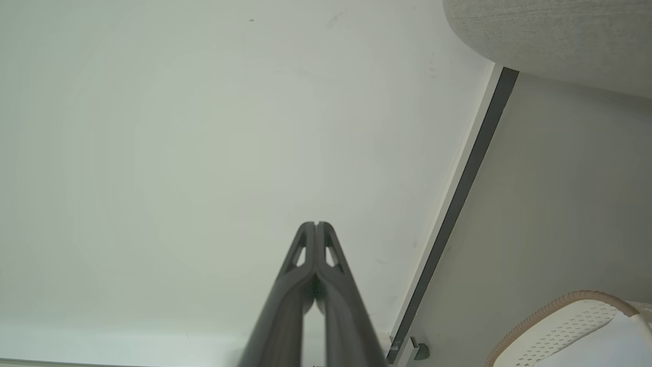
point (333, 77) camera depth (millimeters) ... 623
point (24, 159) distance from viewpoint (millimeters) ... 629
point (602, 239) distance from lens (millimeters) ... 433
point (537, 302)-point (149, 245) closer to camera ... point (537, 302)
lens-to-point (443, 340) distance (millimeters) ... 822
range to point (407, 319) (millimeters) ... 997
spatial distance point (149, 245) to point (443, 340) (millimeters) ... 931
